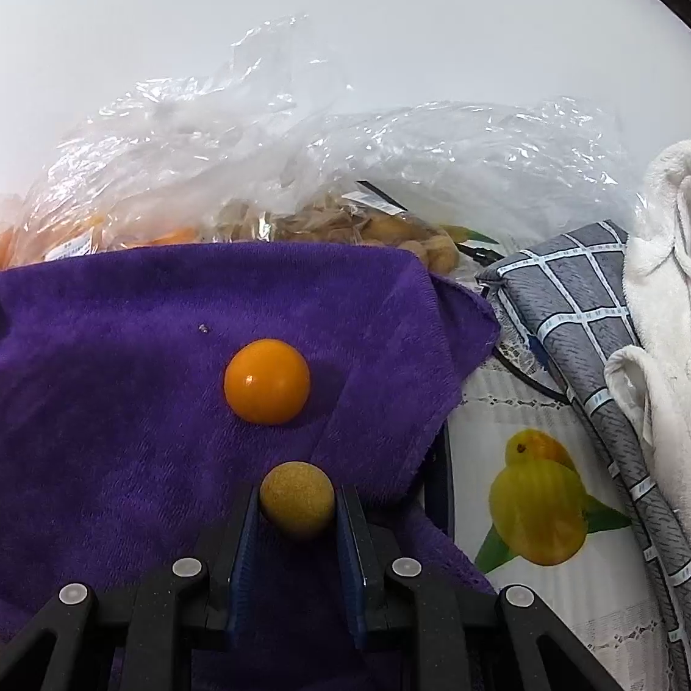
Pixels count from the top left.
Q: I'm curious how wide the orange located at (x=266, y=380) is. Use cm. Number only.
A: 3.3
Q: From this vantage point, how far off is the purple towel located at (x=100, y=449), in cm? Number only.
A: 15.1
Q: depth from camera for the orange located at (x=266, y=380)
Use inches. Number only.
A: 5.5
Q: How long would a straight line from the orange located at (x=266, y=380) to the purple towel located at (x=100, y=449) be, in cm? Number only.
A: 8.3
